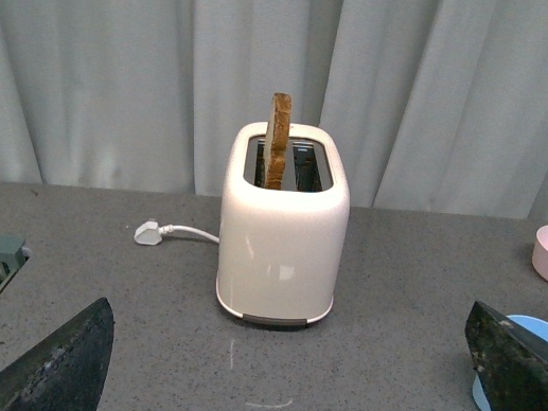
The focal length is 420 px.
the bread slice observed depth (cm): 38.0
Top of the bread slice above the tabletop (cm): 23.6
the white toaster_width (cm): 12.3
